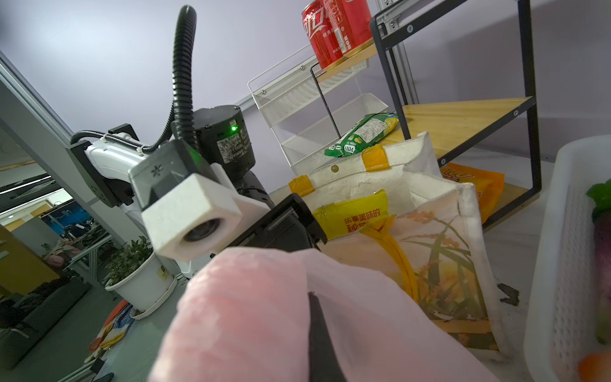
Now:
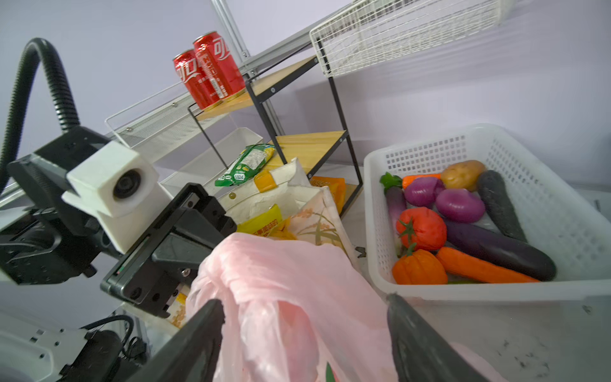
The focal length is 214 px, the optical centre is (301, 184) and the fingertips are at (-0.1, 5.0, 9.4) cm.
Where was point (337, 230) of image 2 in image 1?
[472, 255]
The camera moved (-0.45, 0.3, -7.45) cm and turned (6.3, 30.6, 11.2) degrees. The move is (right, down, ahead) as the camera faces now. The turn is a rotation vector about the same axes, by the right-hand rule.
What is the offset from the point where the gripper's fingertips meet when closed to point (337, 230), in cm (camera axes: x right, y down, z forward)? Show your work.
In image 1: (472, 255)
Lens distortion: small
Corrected for the turn = (472, 255) rotated by (-6.3, -30.6, -11.2) degrees = (344, 245)
Disparity in y = 245 - 230 = 15 px
Pixels from centre = 245 - 184 = 61 px
Depth = (focal length * move down - pixels from centre * move ahead) / disparity = (214 * 0.3 - 61 * (-7.45)) / 15 = (64.2 - (-454.45)) / 15 = 518.65 / 15 = 34.6 cm
Right of the camera: about 5.8 cm
Down from the camera: about 6.9 cm
From the fingertips = (right, down, depth) - fingertips = (5.8, 6.9, 34.6) - (-0.1, 5.0, 9.4) = (5.9, 1.9, 25.2) cm
If I closed now, would that point be between the fingertips? no
